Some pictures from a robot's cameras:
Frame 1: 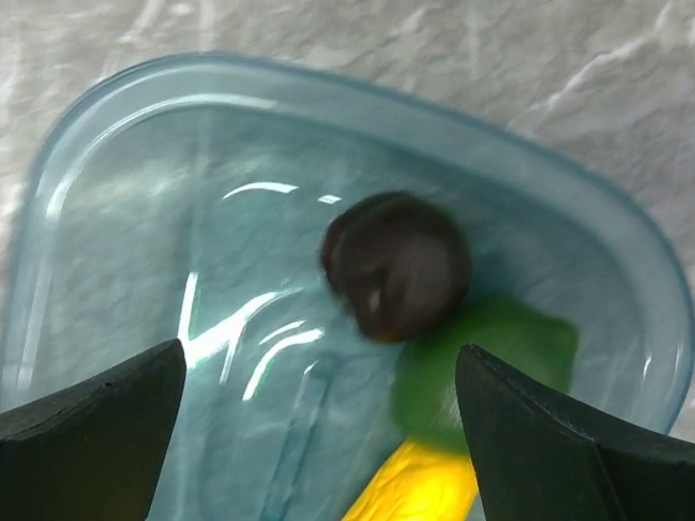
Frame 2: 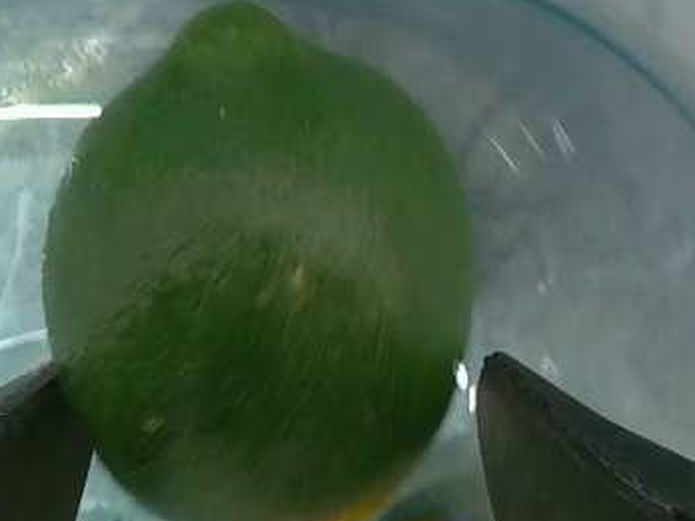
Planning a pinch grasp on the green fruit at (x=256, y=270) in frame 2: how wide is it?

0.070 m.

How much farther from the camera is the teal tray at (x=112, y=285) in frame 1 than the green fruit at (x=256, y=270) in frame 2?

0.154 m.

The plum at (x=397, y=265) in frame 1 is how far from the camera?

0.189 m.

